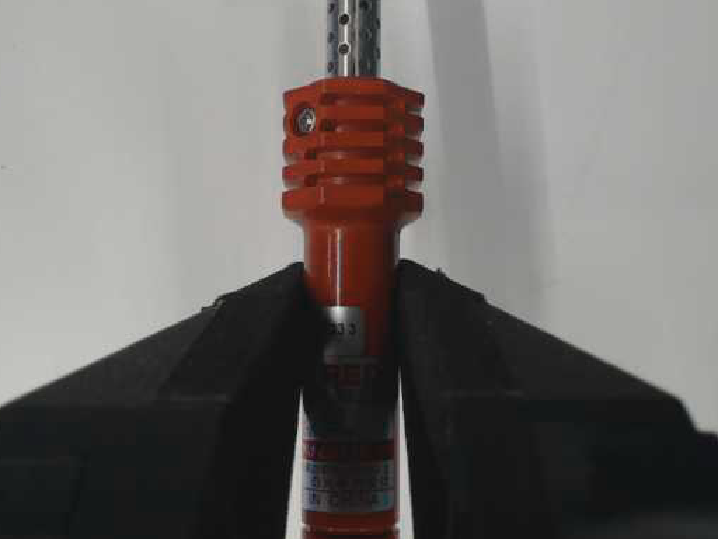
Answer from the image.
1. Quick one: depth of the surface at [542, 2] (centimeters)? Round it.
It's 21 cm away.
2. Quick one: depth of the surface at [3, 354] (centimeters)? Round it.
It's 20 cm away.
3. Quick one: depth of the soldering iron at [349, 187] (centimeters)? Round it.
It's 15 cm away.
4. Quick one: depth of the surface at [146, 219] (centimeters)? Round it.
It's 20 cm away.
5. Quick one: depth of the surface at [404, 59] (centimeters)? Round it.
It's 20 cm away.
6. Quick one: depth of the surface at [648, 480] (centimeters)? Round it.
It's 7 cm away.
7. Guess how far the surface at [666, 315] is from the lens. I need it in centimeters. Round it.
It's about 22 cm away.
